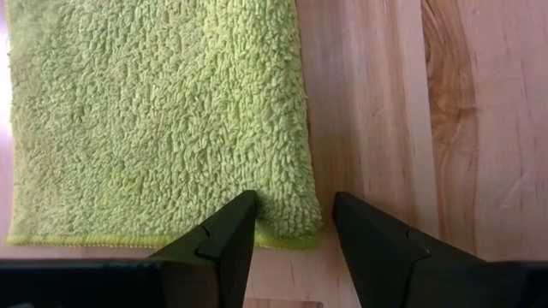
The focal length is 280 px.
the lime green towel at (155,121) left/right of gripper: left
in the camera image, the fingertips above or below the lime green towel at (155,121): below
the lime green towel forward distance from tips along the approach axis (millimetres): 23
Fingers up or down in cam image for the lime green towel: up
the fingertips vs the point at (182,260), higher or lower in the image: higher
